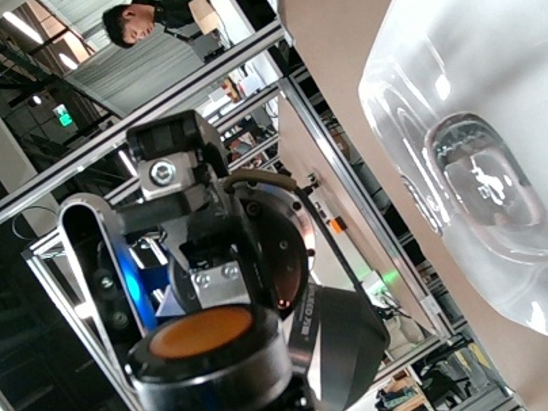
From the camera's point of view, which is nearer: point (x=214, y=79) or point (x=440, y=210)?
point (x=440, y=210)
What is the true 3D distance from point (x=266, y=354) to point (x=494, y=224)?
about 9.4 inches
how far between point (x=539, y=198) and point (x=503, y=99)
about 2.1 inches
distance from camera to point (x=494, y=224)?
about 12.7 inches
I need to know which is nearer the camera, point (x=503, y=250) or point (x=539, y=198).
point (x=539, y=198)
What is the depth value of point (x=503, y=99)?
about 9.0 inches
